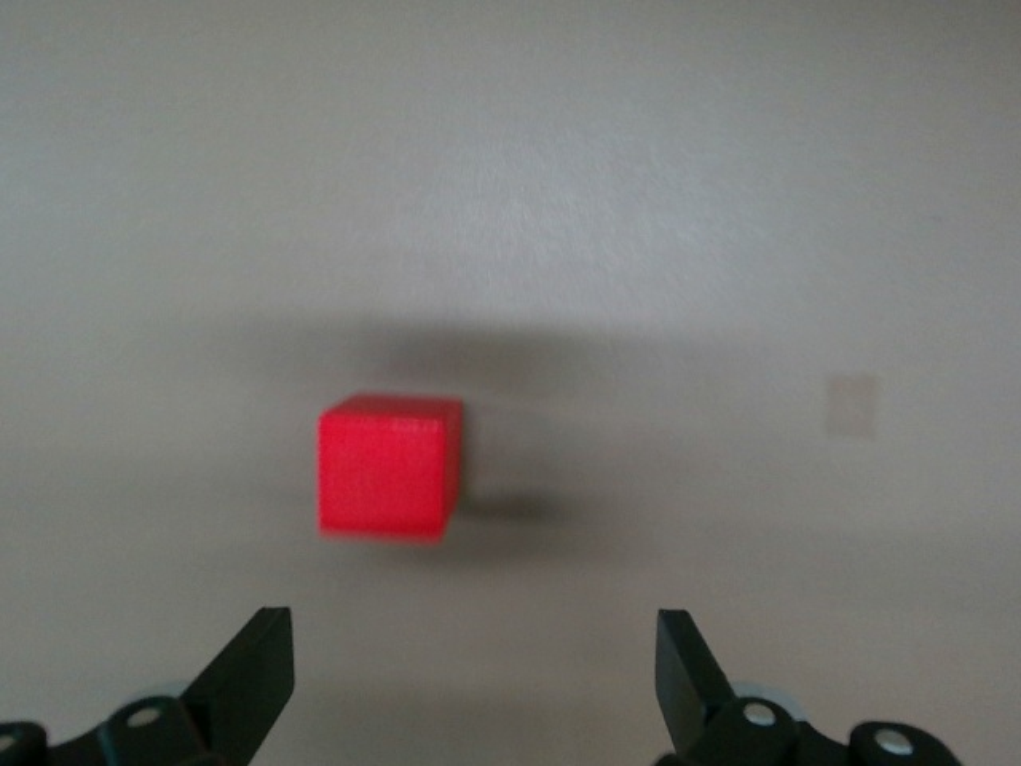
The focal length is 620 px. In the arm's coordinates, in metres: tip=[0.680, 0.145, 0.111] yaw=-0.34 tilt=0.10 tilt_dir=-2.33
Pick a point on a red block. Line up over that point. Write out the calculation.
Red block: pixel (386, 466)
Going straight down, the gripper lands at: (503, 479)
Gap right in the image ≈ -0.039 m
Gap up in the image ≈ 0.023 m
Image right, in the arm's axes = (cos(yaw), sin(yaw)) = (cos(-0.34), sin(-0.34)) = (0.943, -0.333)
Image up, in the arm's axes = (-sin(yaw), cos(yaw)) = (0.333, 0.943)
Move = gap right × image right + gap up × image up = -0.039 × (0.943, -0.333) + 0.023 × (0.333, 0.943) = (-0.029, 0.035) m
Goal = tip + move = (0.680, 0.145) + (-0.029, 0.035) = (0.651, 0.180) m
Distance to move = √((-0.029)² + 0.035²) = 0.045 m
Lined up before moving (within 0.02 m)? 0.045 ≥ 0.02, so no
